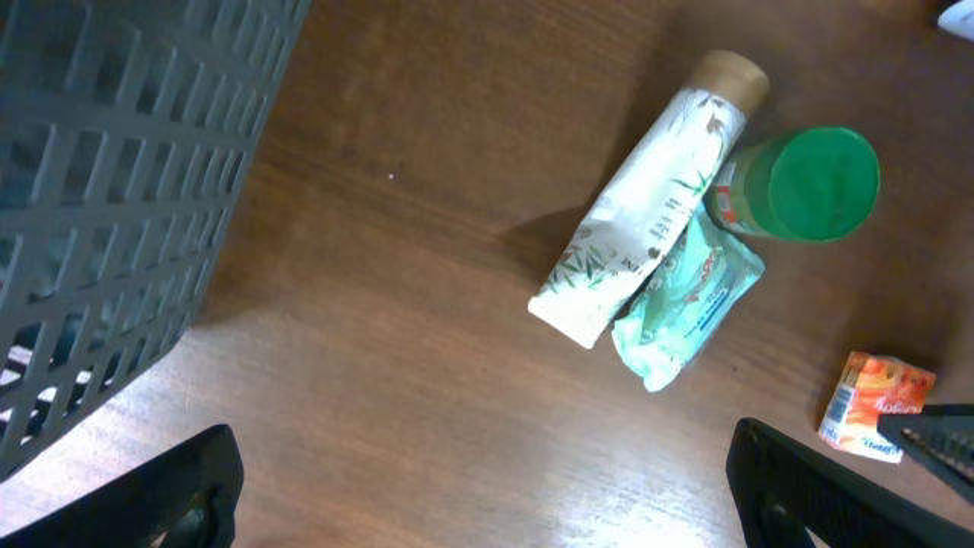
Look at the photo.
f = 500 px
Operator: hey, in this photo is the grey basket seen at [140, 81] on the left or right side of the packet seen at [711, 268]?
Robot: Left.
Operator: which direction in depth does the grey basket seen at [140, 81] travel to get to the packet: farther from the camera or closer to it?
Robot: Farther.
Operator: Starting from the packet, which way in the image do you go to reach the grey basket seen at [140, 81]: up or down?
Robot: Up.
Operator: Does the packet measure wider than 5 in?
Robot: No.
